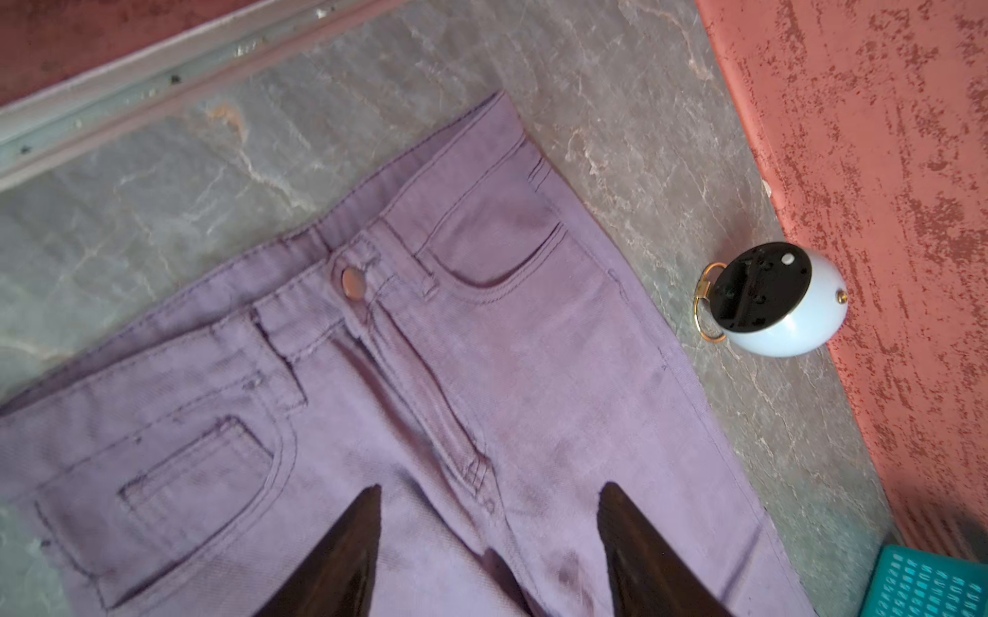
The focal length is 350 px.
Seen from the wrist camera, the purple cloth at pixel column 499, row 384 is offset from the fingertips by 0.9 cm right.
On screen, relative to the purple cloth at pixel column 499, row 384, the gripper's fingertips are lower.
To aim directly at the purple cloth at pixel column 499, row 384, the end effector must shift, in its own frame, down.
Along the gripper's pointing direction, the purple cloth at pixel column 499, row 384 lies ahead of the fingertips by 13.7 cm.
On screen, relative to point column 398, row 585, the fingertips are higher.
